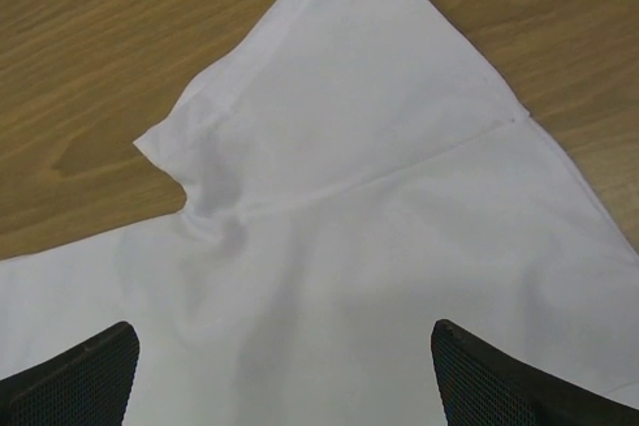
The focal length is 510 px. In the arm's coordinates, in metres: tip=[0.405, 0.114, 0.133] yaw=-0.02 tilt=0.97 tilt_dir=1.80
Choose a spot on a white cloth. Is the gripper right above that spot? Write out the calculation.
White cloth: pixel (378, 192)
Spot straight below the gripper: (367, 317)
Error right in the image ≈ 0.007 m
Error up in the image ≈ 0.063 m
Image right, in the arm's axes = (cos(yaw), sin(yaw)) = (cos(-0.02), sin(-0.02)) = (1.000, -0.020)
Image up, in the arm's axes = (-sin(yaw), cos(yaw)) = (0.020, 1.000)
Move = error right × image right + error up × image up = 0.007 × (1.000, -0.020) + 0.063 × (0.020, 1.000) = (0.008, 0.063) m
Goal = tip + move = (0.405, 0.114) + (0.008, 0.063) = (0.413, 0.177) m
Distance to move = √(0.008² + 0.063²) = 0.064 m
Lined up (within 0.02 m)? 0.064 ≥ 0.02, so no
